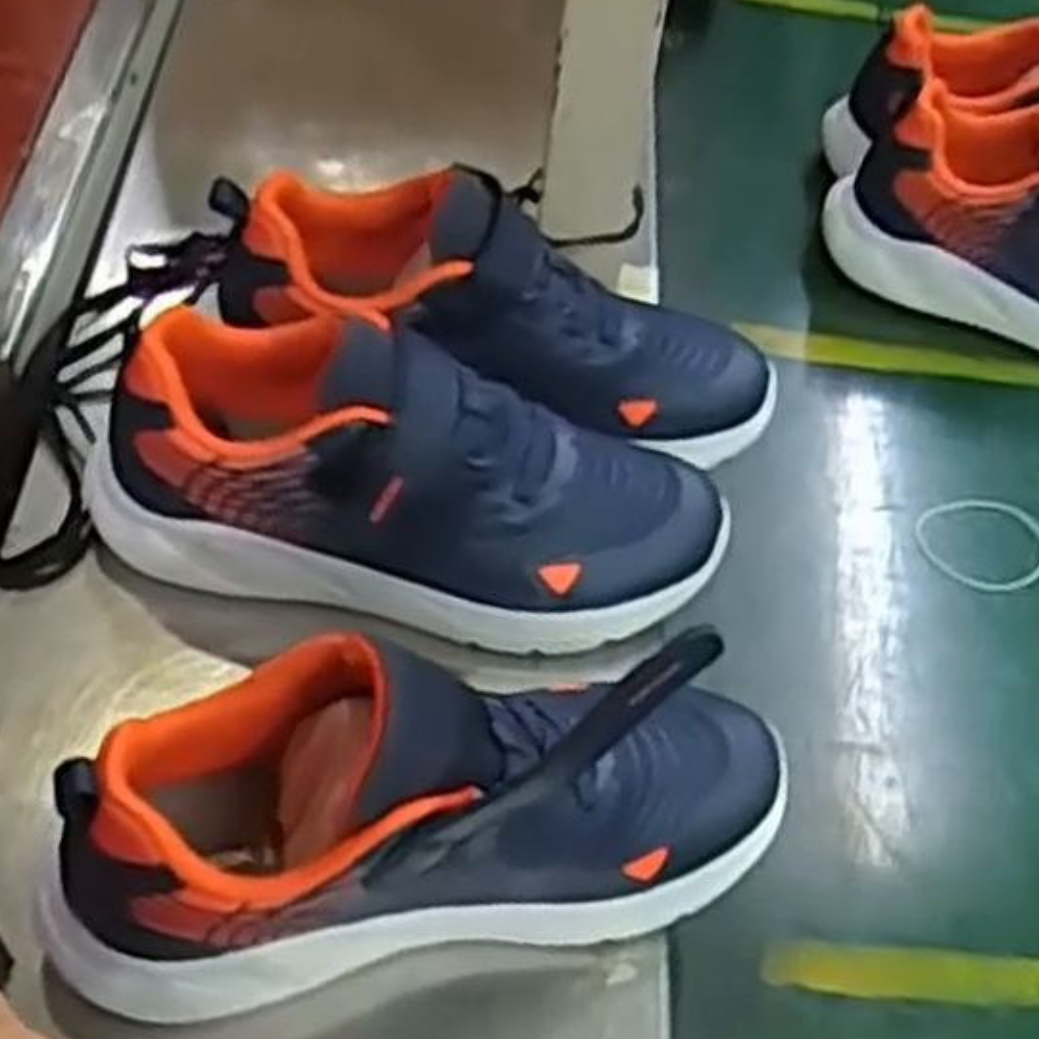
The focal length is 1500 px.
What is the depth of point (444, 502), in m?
0.54
